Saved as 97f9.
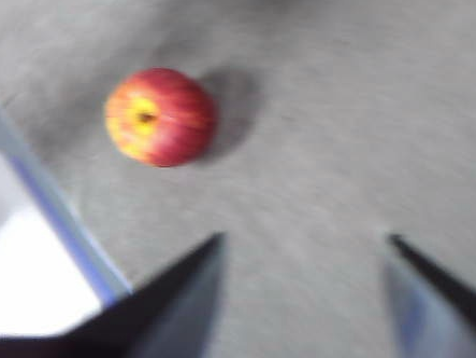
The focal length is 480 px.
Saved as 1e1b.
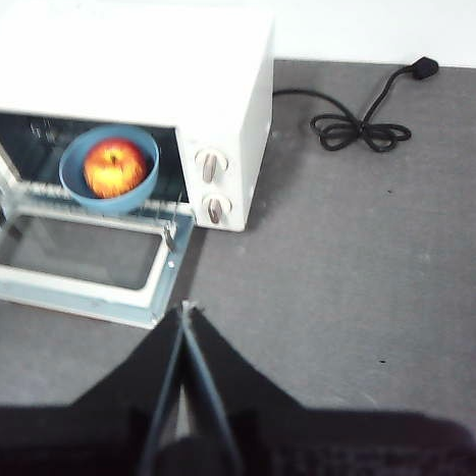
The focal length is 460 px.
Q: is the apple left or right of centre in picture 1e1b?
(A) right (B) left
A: B
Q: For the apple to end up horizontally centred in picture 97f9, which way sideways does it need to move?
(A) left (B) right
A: B
